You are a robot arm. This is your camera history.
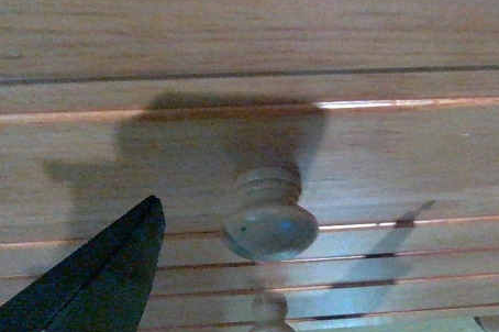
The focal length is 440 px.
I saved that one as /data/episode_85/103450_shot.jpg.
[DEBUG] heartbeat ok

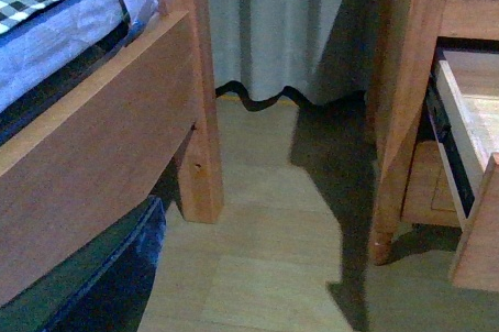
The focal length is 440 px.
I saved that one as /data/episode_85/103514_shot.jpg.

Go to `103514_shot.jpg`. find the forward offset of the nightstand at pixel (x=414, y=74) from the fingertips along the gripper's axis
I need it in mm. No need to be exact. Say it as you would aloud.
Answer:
Three hundred ninety-seven millimetres
